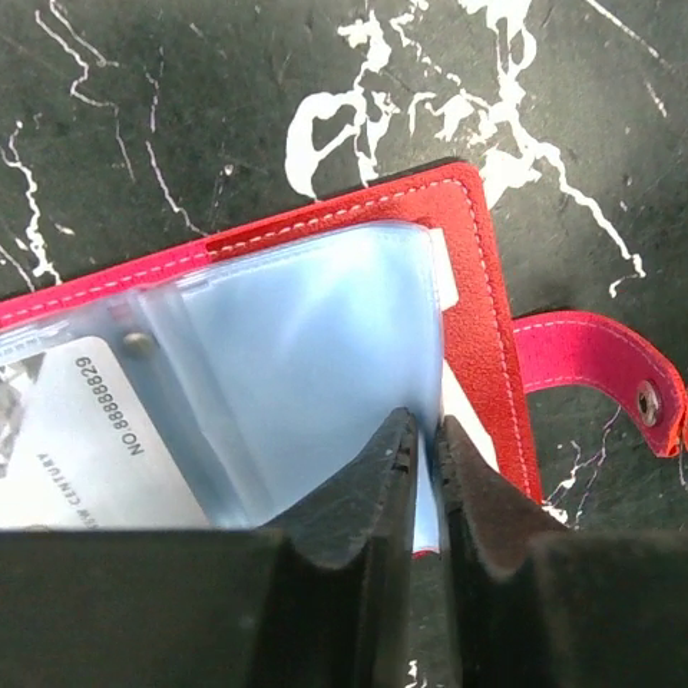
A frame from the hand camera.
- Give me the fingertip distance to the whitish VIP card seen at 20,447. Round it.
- The fingertips are 9cm from the whitish VIP card seen at 20,447.
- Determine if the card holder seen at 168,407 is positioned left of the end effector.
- yep
